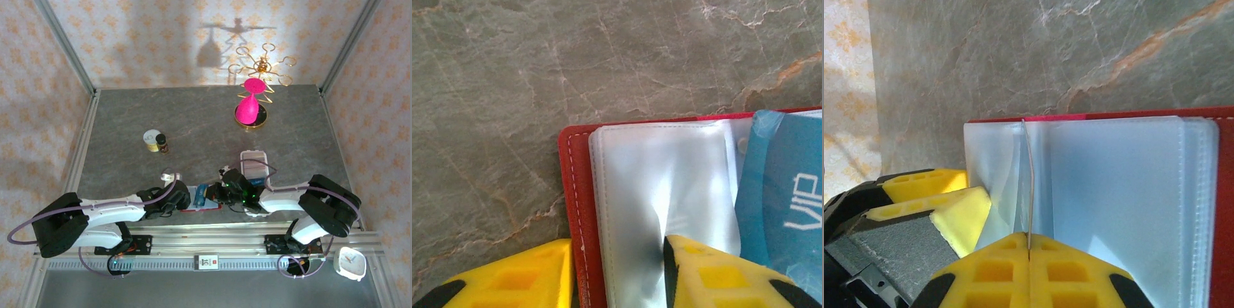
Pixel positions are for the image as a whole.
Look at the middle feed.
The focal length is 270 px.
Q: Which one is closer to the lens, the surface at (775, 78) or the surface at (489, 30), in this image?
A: surface at (489, 30)
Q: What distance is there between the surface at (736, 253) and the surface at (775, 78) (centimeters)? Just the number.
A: 8.7
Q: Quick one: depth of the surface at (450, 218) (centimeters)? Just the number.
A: 8.3
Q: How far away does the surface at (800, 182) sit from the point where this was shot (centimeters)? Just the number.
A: 9.5
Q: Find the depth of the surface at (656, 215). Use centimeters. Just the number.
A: 9.3
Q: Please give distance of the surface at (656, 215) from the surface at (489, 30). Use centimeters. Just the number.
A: 8.5
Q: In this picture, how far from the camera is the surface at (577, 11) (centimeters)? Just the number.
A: 9.9
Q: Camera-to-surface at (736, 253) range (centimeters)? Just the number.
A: 10.3
